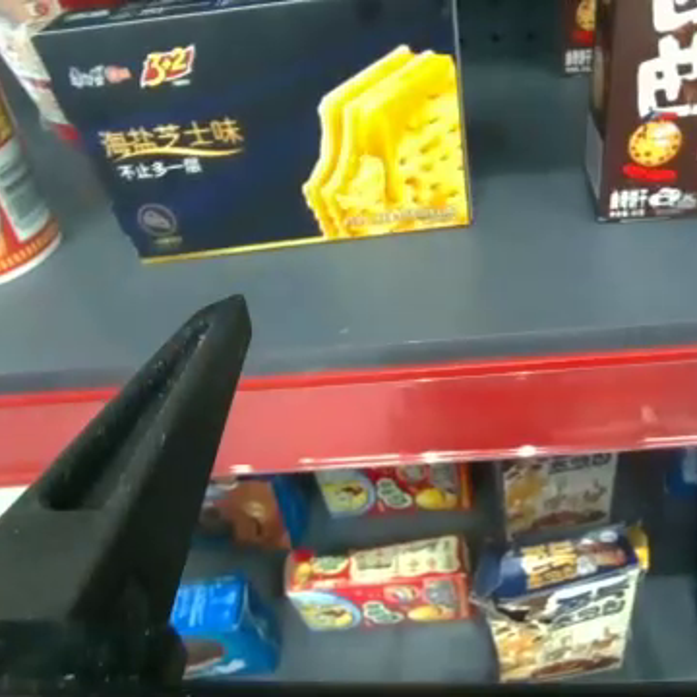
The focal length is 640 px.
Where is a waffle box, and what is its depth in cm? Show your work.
Location: (554, 587)
Opposite edges: (488, 625), (635, 592)
Apparent size = sqrt((635 - 488)**2 + (625 - 592)**2) = 151 px
Actual size ~ 11.2 cm
Depth = focal length * actual size / apparent size = 640 * 11.2 / 151 = 47.5 cm
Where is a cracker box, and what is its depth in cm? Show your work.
Location: (262, 109)
Opposite edges: (82, 137), (457, 100)
Apparent size = sqrt((457 - 82)**2 + (137 - 100)**2) = 377 px
Actual size ~ 15.6 cm
Depth = focal length * actual size / apparent size = 640 * 15.6 / 377 = 26.5 cm
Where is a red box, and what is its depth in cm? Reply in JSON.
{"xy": [395, 583], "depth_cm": 54.4}
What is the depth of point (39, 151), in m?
0.394
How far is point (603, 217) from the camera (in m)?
0.294
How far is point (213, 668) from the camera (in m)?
0.559
